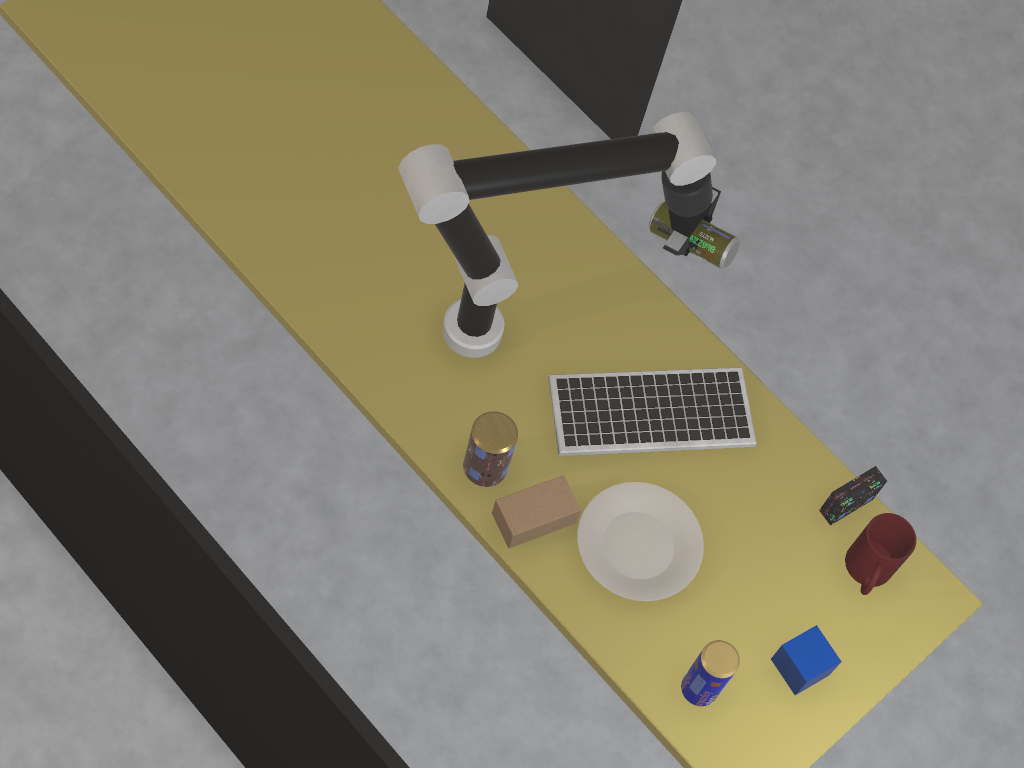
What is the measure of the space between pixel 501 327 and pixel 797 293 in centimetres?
109.3

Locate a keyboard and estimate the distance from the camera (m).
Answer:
(651,411), 2.680 m

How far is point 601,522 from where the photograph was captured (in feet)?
8.52

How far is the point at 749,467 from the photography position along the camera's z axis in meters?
2.68

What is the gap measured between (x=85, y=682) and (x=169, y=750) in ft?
0.62

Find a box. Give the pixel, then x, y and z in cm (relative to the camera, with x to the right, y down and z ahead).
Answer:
[852, 495], at (49.4, 16.2, 260.0)

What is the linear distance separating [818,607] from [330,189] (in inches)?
38.79

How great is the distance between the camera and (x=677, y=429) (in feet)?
8.78

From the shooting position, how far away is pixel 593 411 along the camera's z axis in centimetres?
266.8

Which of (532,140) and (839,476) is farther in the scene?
(532,140)

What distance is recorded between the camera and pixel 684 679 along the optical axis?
2.48 m

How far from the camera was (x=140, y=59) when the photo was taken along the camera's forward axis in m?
2.87

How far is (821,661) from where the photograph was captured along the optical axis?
248.4cm

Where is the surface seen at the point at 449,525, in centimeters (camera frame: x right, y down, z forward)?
(-11.4, 25.9, 327.7)

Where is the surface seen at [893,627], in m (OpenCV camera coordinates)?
(0.551, 0.352, 2.589)

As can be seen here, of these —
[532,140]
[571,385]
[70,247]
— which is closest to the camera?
[571,385]

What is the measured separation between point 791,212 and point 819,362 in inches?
13.79

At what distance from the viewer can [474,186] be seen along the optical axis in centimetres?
229.7
